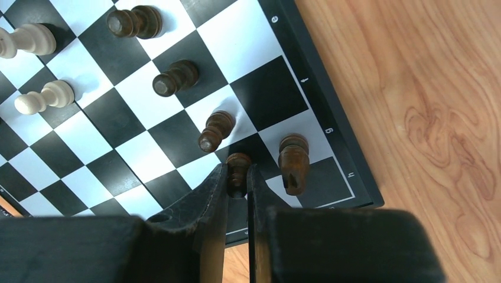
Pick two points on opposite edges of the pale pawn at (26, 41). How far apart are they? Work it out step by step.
Actual size ≈ 1.4 cm
Endpoints: (25, 24), (28, 51)
Apparent size = sqrt((28 - 25)^2 + (51 - 24)^2) = 27 px
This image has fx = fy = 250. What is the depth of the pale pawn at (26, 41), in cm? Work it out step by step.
Depth = focal length * actual size / apparent size = 250 * 1.4 / 27 = 13.0 cm
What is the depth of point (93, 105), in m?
0.16
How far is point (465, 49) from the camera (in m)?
0.12
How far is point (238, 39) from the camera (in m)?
0.12
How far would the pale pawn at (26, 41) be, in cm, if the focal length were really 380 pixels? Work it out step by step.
Depth = focal length * actual size / apparent size = 380 * 1.4 / 27 = 19.7 cm
